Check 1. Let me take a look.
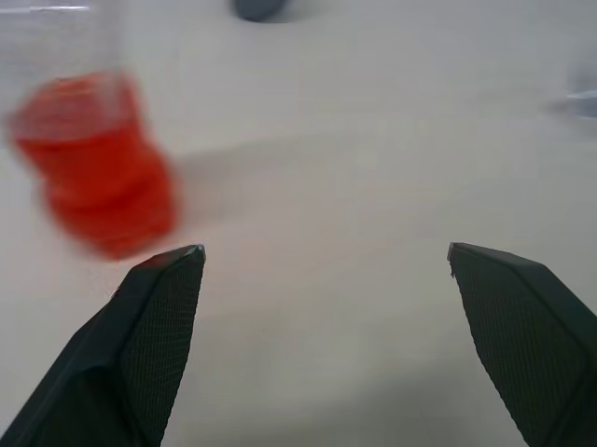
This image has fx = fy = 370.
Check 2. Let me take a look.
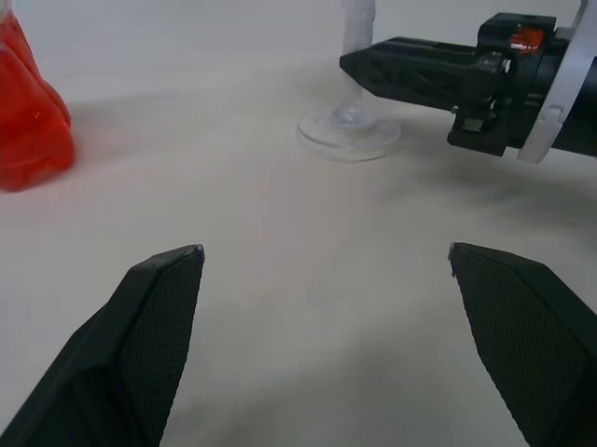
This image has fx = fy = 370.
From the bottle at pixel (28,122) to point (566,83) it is 9 inches.
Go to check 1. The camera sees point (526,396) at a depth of 3 inches.
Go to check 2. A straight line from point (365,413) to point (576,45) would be 6 inches long.
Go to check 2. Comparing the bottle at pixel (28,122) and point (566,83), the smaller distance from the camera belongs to point (566,83).
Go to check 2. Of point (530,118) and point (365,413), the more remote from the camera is point (530,118).
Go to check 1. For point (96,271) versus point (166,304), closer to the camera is point (166,304).
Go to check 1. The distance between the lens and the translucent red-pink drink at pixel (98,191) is 6 inches.
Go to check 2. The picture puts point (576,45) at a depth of 5 inches.
